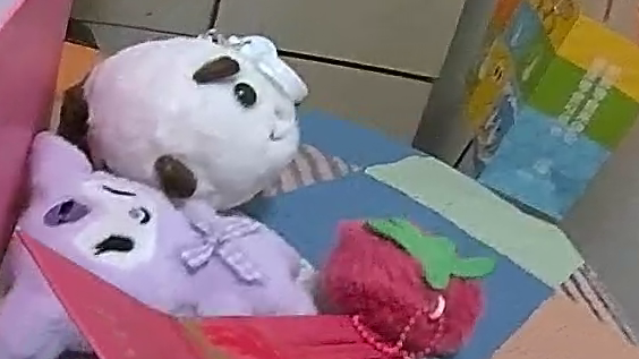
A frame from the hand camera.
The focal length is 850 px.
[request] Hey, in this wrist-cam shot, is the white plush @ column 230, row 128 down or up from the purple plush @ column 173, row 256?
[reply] Up
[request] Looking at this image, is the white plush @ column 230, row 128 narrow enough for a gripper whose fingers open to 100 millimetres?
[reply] Yes
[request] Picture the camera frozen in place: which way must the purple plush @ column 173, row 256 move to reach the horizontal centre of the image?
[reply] Right
